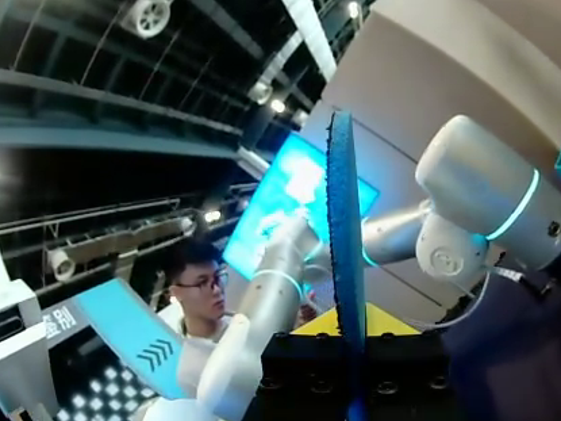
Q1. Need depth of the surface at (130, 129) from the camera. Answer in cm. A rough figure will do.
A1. 616 cm

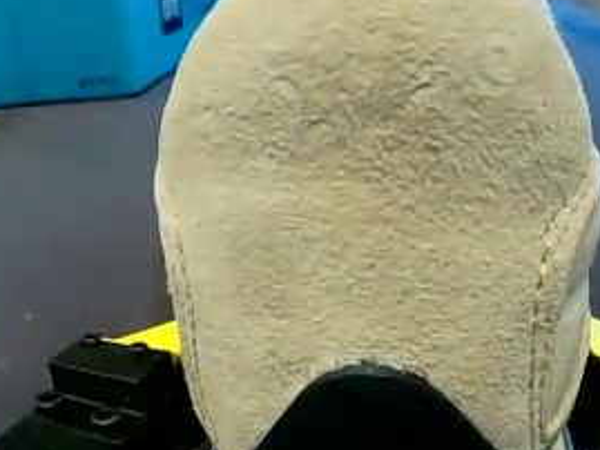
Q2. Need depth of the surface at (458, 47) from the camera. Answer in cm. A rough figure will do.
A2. 6 cm

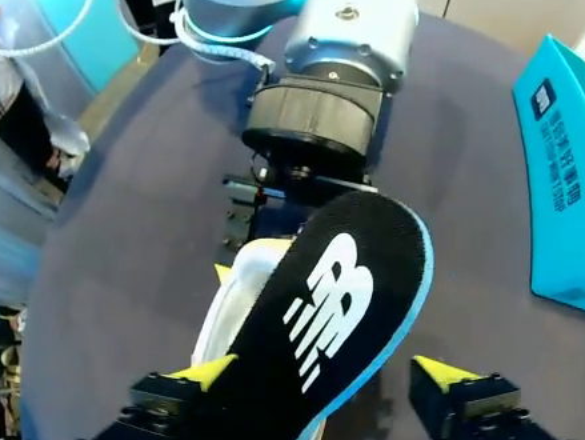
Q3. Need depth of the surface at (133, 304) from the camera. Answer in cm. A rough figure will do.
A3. 26 cm

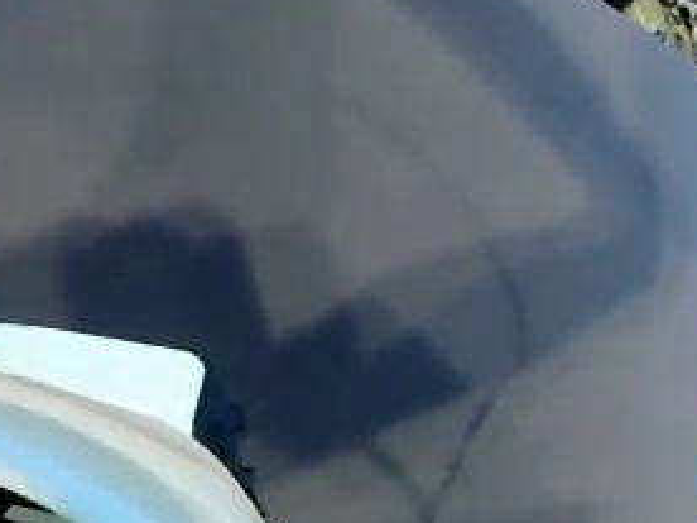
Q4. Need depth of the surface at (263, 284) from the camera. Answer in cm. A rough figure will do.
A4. 33 cm

